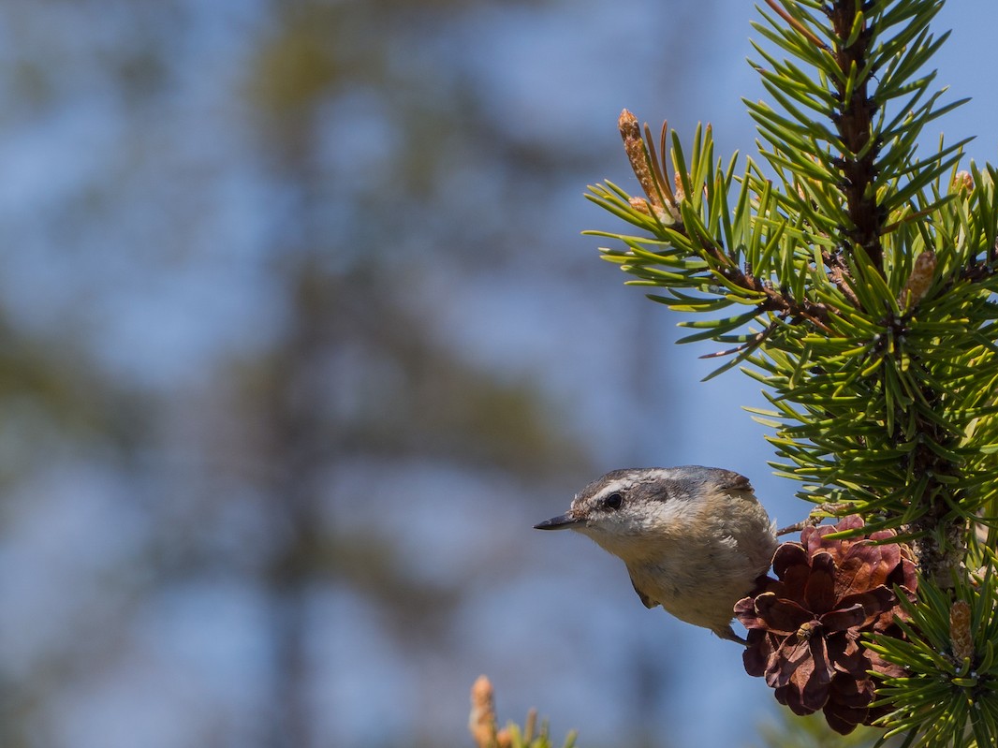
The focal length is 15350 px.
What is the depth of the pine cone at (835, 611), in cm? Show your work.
Endpoints: (846, 516), (846, 735)
Real size ~ 5.8 cm
Size in pixels = 735 - 516 = 219 px
Depth = focal length * real size / size in pixels = 15350 * 5.8 / 219 = 406.5 cm
